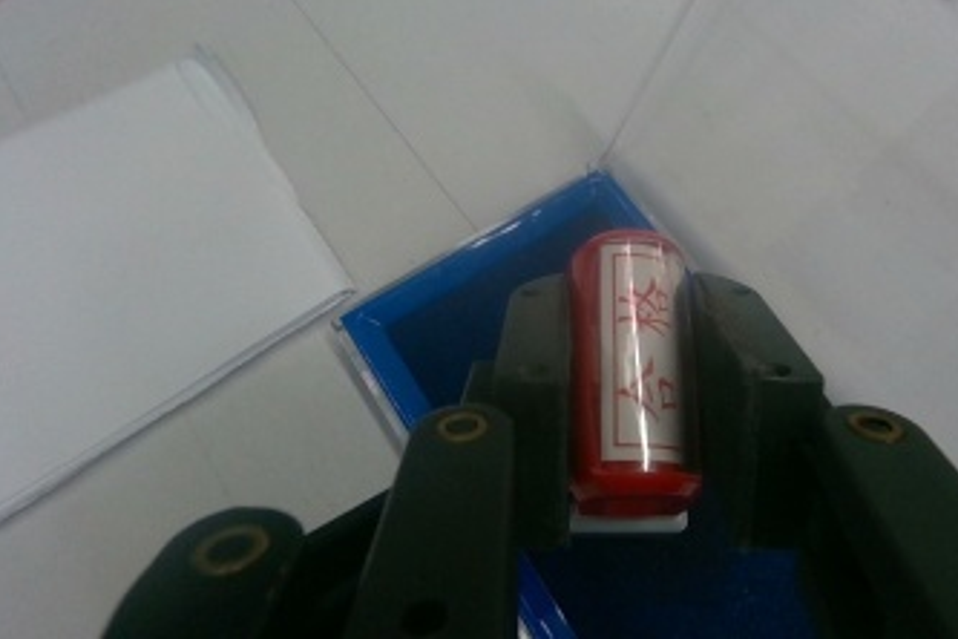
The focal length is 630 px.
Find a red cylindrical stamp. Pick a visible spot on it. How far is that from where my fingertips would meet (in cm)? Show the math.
Where the fingertips would meet: pixel (623, 329), depth ≈ 11.2 cm
Red cylindrical stamp: pixel (637, 479), depth ≈ 8.4 cm
Ahead = object depth − fingertip depth = 8.4 − 11.2 = -2.8 cm
Right of the fingertips ≈ 0.0 cm
Down from the fingertips ≈ 1.8 cm
Distance = √(ahead² + right² + down²) = √((-2.8)² + 0.0² + 1.8²) = 3.3 cm
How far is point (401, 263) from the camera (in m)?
0.18
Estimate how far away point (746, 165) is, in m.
0.20
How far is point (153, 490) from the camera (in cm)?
15.2
